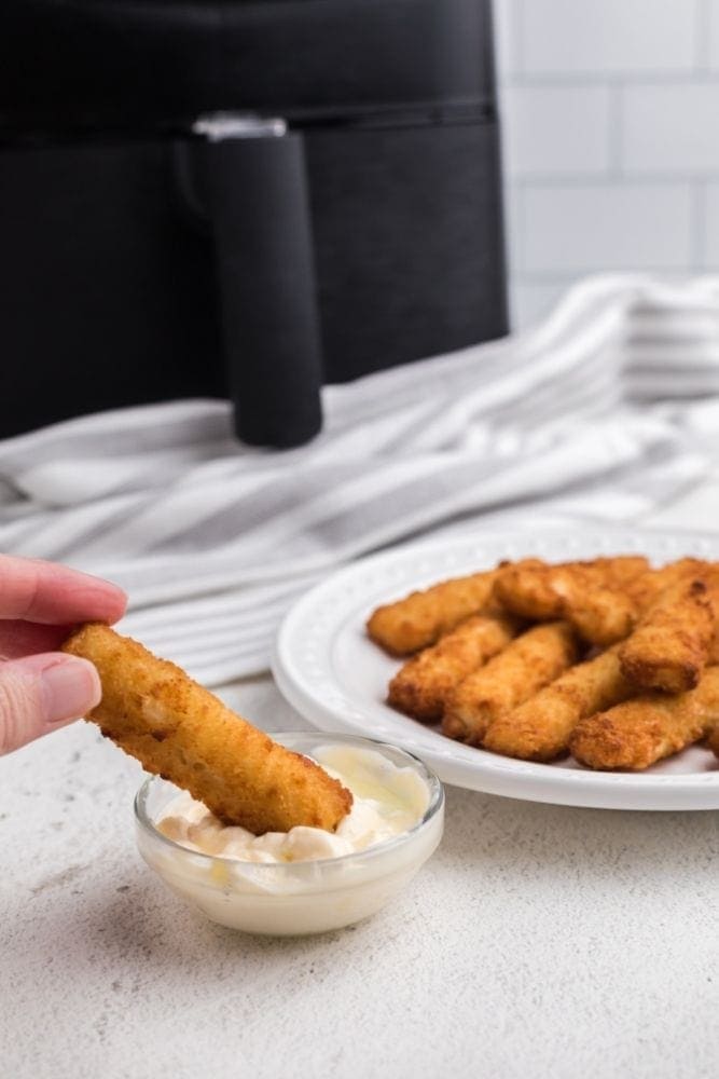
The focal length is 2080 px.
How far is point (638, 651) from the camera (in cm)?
67.7
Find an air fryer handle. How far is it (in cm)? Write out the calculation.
Position in the image: (266, 285)
Opposite edges: (251, 138), (281, 447)
Apparent span = sqrt((281 - 251)**2 + (447 - 138)**2) = 310 px
Actual span ~ 13.6 cm
Depth = focal length * actual span / apparent span = 2080 * 13.6 / 310 = 91.3 cm
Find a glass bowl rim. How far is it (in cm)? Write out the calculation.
Position in the image: (307, 862)
Opposite edges: (143, 830), (443, 793)
Apparent span = sqrt((443 - 143)**2 + (830 - 793)**2) = 302 px
Actual span ~ 8.7 cm
Depth = focal length * actual span / apparent span = 2080 * 8.7 / 302 = 59.9 cm
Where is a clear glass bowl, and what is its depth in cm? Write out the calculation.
Position in the image: (292, 882)
Opposite edges: (150, 866), (437, 845)
Apparent span = sqrt((437 - 150)**2 + (866 - 845)**2) = 288 px
Actual span ~ 8.1 cm
Depth = focal length * actual span / apparent span = 2080 * 8.1 / 288 = 58.5 cm
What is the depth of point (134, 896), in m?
0.638
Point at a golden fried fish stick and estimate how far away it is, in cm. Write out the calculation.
Position in the image: (203, 740)
Opposite edges: (65, 643), (332, 829)
Apparent span = sqrt((332 - 65)**2 + (829 - 643)**2) = 325 px
Actual span ~ 9.4 cm
Depth = focal length * actual span / apparent span = 2080 * 9.4 / 325 = 60.2 cm
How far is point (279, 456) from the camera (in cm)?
95.9
